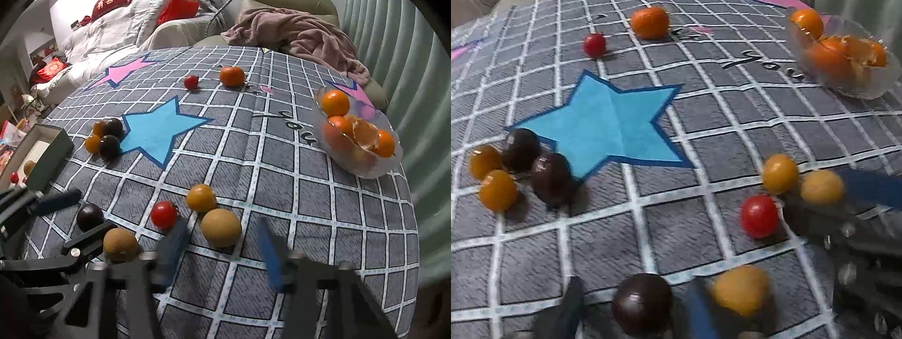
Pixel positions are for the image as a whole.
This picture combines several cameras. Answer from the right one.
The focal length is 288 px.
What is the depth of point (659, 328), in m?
0.108
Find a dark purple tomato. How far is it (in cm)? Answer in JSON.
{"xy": [642, 304], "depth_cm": 10.6}
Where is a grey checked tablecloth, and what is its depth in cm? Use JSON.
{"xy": [614, 236], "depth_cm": 14.3}
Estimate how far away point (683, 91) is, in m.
0.203
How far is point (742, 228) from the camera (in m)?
0.139
